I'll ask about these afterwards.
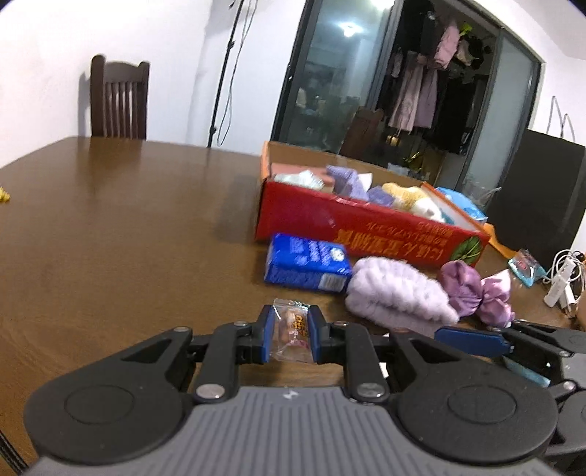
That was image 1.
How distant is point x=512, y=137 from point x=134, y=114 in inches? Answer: Approx. 114.6 in.
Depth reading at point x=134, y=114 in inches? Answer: Approx. 31.7 in.
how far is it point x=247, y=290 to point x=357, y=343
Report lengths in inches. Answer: Approx. 5.7 in.
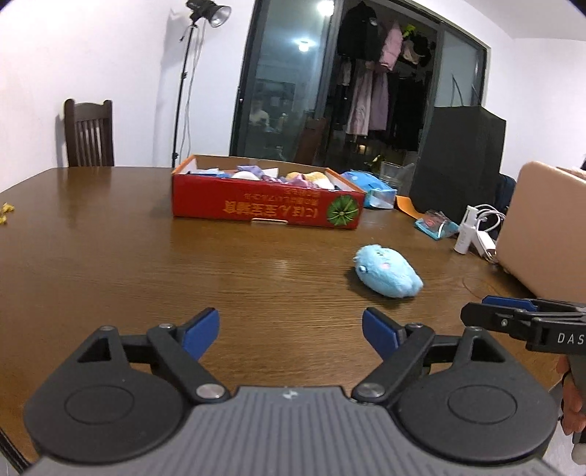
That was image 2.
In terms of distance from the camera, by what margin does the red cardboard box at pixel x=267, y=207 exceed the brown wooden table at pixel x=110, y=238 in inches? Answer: Approx. 4.5 in.
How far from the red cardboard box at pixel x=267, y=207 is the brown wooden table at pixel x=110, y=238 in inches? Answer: Approx. 9.6 in.
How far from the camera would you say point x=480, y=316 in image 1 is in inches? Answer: Approx. 9.7 in.
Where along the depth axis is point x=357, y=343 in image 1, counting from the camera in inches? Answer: Approx. 3.5 in.
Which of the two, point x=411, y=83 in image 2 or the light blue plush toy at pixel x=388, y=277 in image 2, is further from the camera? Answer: Point x=411, y=83 in image 2.
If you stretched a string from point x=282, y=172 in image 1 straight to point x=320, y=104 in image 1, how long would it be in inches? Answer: Approx. 64.3 in.
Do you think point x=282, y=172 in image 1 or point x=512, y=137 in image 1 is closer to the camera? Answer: Point x=282, y=172 in image 1.
